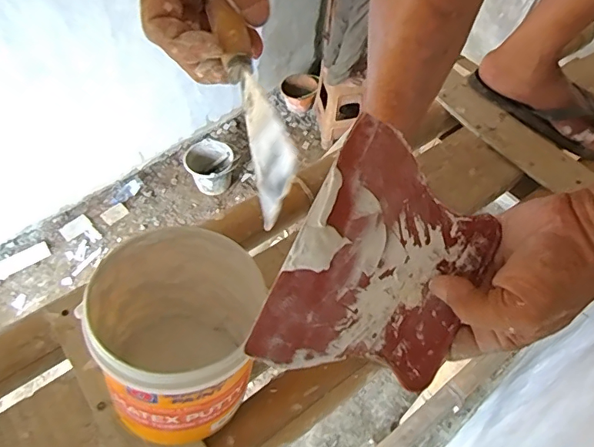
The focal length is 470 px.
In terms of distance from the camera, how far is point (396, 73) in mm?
439

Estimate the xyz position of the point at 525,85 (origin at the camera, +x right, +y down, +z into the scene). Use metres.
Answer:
(0.358, -0.217, 0.742)

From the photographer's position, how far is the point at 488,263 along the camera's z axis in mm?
330

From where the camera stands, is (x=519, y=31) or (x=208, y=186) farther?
(x=208, y=186)

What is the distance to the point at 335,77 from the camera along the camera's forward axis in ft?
9.089

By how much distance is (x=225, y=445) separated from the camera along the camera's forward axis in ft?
1.581

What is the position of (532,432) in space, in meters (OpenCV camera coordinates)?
(0.595, 0.527, 1.193)

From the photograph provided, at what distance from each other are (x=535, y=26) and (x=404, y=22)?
404 mm

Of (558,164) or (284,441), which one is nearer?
(284,441)

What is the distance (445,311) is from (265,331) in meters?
0.126

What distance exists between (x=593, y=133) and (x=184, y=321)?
26.44 inches

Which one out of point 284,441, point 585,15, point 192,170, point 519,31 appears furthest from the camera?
point 192,170

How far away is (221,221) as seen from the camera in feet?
2.154

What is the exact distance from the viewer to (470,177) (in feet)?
2.407

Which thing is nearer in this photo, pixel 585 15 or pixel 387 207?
pixel 387 207

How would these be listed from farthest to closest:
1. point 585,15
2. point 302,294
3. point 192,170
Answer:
point 192,170
point 585,15
point 302,294

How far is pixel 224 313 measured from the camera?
1.786 ft

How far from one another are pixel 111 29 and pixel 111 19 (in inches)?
1.75

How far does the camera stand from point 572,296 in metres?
0.270

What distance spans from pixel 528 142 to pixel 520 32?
0.166 metres

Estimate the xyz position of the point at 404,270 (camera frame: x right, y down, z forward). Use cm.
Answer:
(7.2, 3.1, 31.8)

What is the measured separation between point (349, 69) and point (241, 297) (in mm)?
2499

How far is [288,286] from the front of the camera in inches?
11.97
